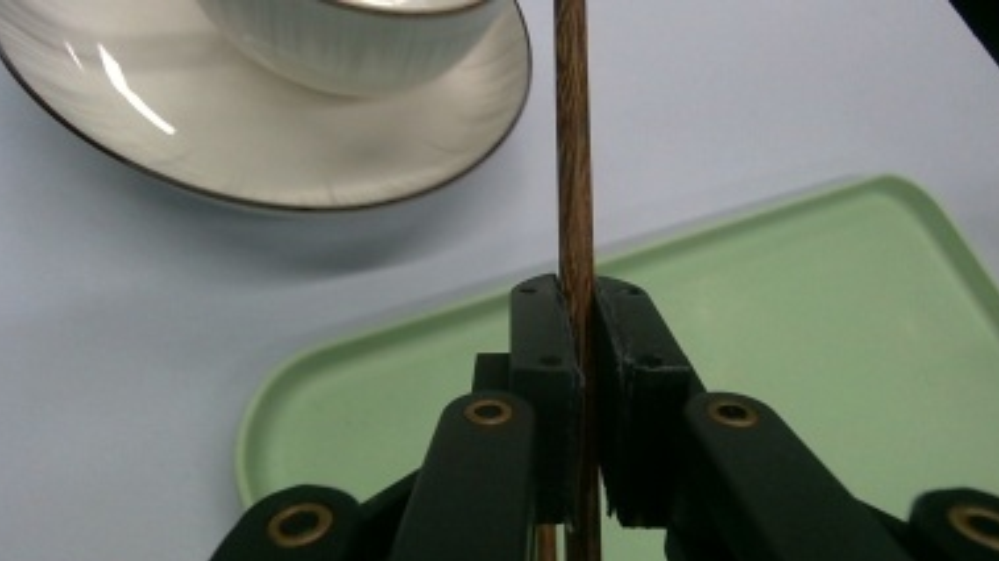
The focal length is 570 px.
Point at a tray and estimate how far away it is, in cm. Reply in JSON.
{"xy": [836, 312], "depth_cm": 28.0}
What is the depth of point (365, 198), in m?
0.198
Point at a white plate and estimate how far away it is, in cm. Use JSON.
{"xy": [127, 64], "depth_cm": 20.2}
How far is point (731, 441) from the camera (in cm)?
6.8
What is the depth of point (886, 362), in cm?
27.9
